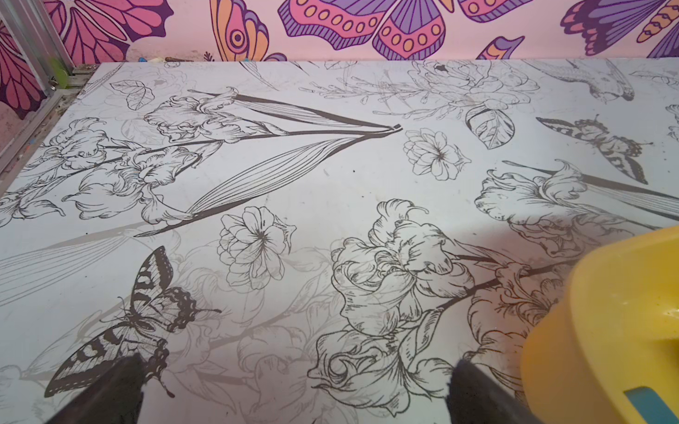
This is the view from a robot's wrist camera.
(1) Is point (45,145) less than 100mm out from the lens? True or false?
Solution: False.
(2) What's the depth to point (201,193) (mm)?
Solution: Approx. 242mm.
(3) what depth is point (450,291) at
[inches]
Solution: Approx. 8.3in.
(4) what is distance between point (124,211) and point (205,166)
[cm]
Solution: Approx. 7.1cm.
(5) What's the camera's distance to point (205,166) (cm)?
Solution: Approx. 26.0cm.
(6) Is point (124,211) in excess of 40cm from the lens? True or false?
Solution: False.
